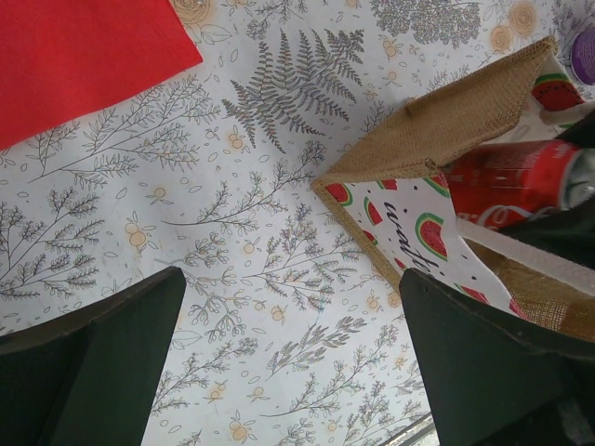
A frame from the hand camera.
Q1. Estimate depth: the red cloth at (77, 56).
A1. 26.8 cm

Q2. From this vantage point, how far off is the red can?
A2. 21.6 cm

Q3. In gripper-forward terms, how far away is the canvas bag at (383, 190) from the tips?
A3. 9.8 cm

